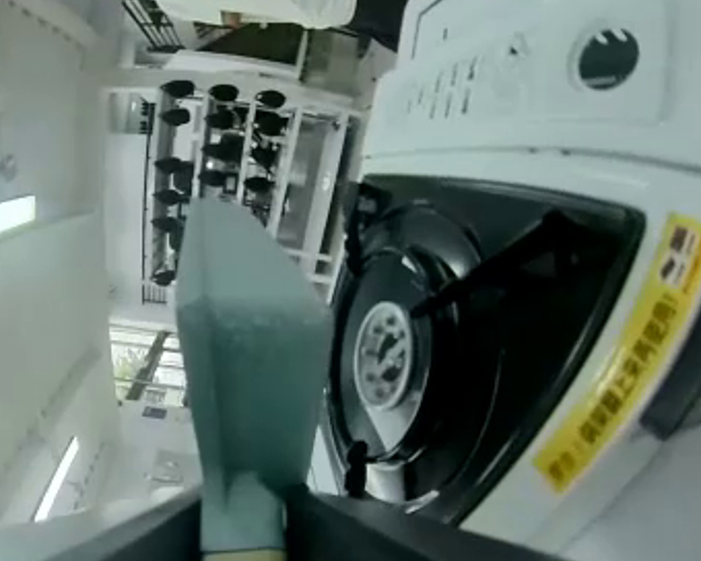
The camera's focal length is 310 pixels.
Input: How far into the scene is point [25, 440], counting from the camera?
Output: That's 5.3 feet.
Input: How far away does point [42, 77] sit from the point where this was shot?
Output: 5.6 feet from the camera.
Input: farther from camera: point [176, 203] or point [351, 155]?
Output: It would be point [351, 155].
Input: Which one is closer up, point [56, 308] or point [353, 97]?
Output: Point [56, 308] is the nearer one.
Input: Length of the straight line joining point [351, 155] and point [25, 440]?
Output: About 14.4 feet, straight-line.
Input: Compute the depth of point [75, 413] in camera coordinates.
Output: Maybe 7.9 feet.
